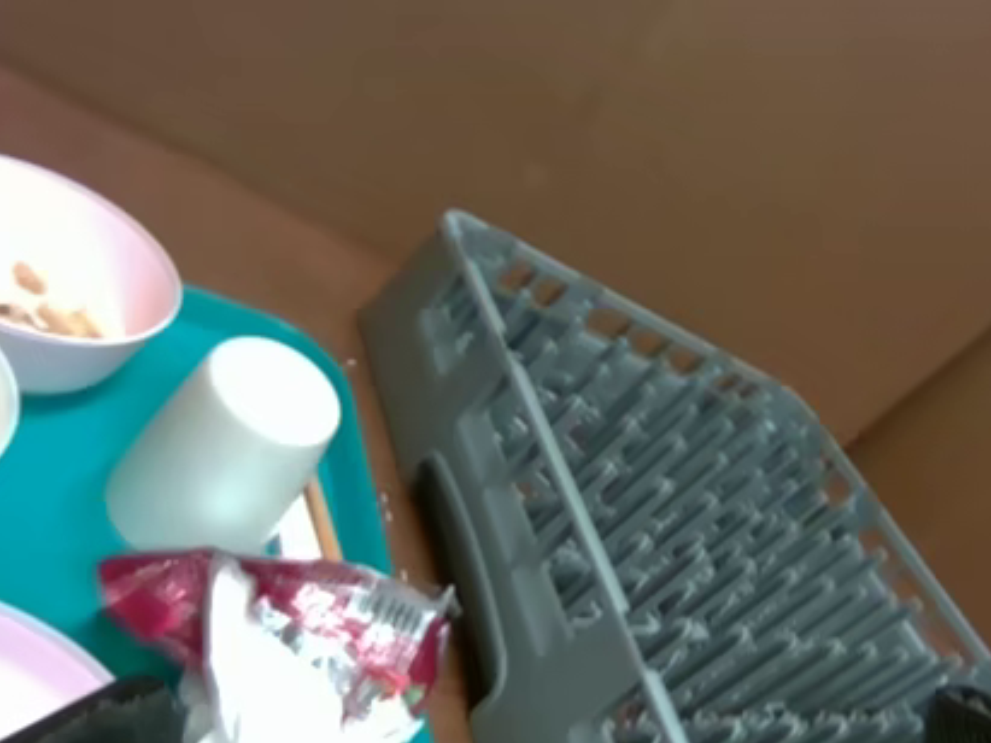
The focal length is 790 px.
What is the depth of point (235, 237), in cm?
52.9
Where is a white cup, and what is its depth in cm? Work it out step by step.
Pixel: (215, 471)
Edges: (161, 411), (289, 501)
Apparent span = sqrt((289 - 161)^2 + (501 - 411)^2) = 156 px
Physical span: about 6.1 cm
Depth = focal length * physical span / apparent span = 790 * 6.1 / 156 = 30.9 cm
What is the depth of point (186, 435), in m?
0.302
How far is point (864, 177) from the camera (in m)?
0.764
